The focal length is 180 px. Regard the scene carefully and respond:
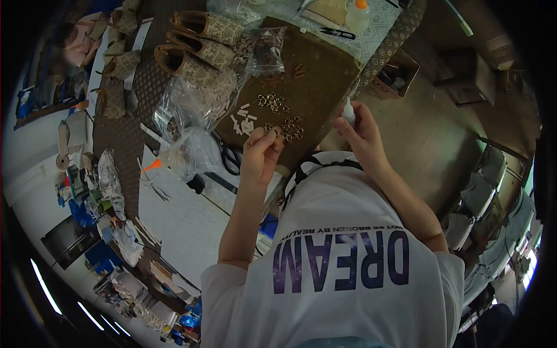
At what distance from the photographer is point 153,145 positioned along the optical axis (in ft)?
2.267

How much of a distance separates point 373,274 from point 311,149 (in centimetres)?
42.0

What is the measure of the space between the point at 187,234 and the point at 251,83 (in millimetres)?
776

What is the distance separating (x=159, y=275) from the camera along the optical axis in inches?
47.21

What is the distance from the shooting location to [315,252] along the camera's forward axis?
0.192 metres

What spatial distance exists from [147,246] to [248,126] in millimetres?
1281

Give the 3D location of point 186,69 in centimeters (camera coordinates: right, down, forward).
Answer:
(-23.9, -29.8, 37.2)

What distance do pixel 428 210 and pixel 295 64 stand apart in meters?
0.496

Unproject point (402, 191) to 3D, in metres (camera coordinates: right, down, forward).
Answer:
(0.219, 0.020, 0.248)

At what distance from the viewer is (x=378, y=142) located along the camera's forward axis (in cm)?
24.7

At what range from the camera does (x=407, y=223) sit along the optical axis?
0.261m

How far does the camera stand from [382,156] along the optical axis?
0.248 meters

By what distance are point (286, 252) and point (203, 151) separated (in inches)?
19.22

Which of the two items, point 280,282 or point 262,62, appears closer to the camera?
point 280,282

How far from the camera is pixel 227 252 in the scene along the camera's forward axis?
1.226 feet

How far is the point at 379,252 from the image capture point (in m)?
0.173

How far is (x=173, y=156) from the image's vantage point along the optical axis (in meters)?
0.564

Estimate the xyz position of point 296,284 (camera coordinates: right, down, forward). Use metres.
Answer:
(0.025, 0.118, 0.175)

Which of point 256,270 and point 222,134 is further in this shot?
point 222,134

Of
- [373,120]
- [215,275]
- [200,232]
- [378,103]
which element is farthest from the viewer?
[378,103]

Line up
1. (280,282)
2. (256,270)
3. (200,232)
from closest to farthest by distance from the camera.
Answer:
(280,282), (256,270), (200,232)

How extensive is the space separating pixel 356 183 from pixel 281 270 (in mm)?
198
